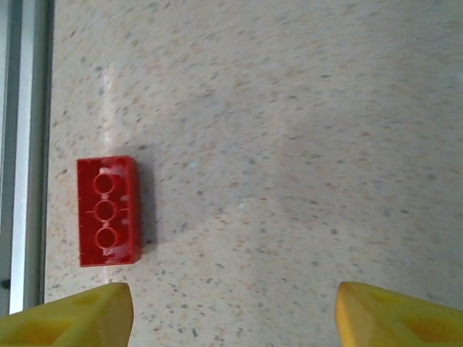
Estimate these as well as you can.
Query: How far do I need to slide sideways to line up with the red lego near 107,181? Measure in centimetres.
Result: Relative to the jaws, the side-to-side position of the red lego near 107,181 is 7cm to the left.
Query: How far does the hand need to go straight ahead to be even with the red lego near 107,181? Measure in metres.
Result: The gripper's remaining advance to be level with the red lego near 107,181 is 0.11m.
